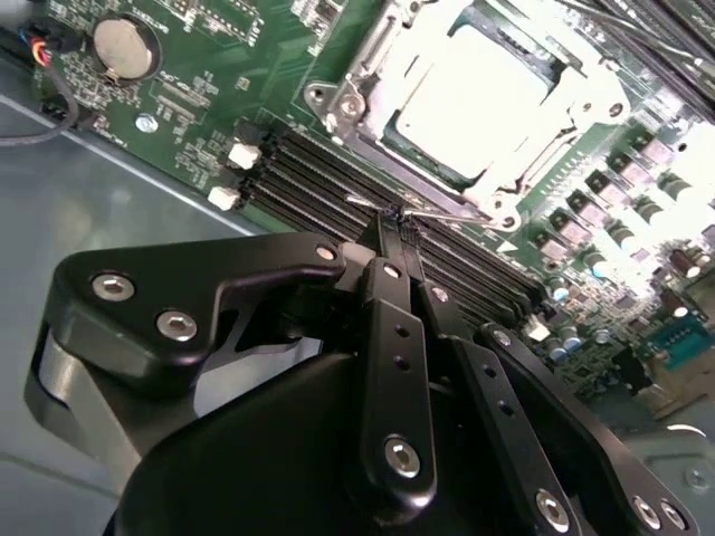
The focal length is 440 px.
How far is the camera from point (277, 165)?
0.579 feet

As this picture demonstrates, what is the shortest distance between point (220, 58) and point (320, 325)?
111 millimetres

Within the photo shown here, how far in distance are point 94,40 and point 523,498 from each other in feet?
0.612

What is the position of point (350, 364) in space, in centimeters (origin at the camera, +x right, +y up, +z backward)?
(-0.1, -2.0, -8.8)

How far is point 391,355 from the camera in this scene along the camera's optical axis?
0.276 feet

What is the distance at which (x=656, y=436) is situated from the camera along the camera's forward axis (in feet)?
0.627

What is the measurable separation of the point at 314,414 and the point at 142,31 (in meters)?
0.149

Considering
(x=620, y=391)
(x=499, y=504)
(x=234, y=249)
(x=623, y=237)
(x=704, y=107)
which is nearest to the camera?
(x=499, y=504)

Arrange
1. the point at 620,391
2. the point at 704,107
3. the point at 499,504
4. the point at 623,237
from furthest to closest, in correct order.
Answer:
1. the point at 620,391
2. the point at 623,237
3. the point at 704,107
4. the point at 499,504

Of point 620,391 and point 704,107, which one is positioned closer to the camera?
point 704,107

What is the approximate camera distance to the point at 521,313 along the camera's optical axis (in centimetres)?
20.6

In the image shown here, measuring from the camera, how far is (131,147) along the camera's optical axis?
0.596 feet

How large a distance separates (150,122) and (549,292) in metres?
0.185

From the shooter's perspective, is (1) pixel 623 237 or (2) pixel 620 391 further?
(2) pixel 620 391

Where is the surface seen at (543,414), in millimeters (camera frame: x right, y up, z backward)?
(43, -34, -100)

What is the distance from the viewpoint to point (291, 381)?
0.078 meters

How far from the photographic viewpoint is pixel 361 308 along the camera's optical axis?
10.2 cm

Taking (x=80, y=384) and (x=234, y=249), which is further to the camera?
(x=234, y=249)

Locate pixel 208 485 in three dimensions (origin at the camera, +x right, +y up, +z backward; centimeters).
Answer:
(-1.9, -2.8, -5.5)

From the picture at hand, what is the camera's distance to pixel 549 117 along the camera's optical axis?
0.514 feet

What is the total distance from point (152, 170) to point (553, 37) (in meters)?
0.161

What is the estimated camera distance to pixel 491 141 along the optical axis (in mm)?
162

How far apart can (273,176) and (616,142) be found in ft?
0.438
